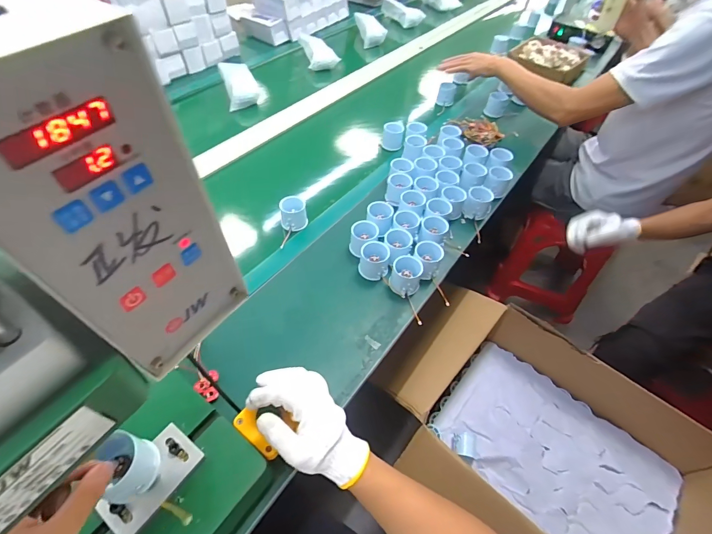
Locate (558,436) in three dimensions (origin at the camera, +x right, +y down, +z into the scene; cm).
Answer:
(54.7, 45.8, 95.7)

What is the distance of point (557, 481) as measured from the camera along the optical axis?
887 millimetres

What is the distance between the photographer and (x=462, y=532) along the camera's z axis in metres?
0.416

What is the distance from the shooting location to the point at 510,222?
1.451 meters

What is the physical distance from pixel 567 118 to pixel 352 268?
0.761 metres

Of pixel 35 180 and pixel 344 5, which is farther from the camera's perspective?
pixel 344 5

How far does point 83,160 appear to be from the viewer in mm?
138

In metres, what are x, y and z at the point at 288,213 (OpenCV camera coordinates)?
(-0.137, -0.109, 0.730)

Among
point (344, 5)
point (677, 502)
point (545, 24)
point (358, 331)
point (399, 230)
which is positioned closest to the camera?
point (358, 331)

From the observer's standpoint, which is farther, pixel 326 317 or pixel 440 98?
pixel 440 98

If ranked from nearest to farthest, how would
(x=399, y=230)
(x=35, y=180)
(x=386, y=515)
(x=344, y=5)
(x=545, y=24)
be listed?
(x=35, y=180) < (x=386, y=515) < (x=399, y=230) < (x=344, y=5) < (x=545, y=24)

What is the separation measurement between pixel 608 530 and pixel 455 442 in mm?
389

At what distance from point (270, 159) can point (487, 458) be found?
5.107 ft

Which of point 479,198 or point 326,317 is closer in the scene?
point 326,317

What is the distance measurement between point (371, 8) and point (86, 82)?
206.1 centimetres

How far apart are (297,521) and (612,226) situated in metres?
0.919

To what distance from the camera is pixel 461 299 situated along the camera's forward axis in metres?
0.997

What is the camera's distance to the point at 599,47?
1570 mm

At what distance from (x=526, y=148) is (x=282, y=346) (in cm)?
87.6

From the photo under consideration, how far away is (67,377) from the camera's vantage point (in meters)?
0.177

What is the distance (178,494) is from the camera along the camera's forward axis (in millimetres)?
383

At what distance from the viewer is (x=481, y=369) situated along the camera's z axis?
1062mm

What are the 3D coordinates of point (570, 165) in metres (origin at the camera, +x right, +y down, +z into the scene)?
(0.752, -0.353, 1.243)
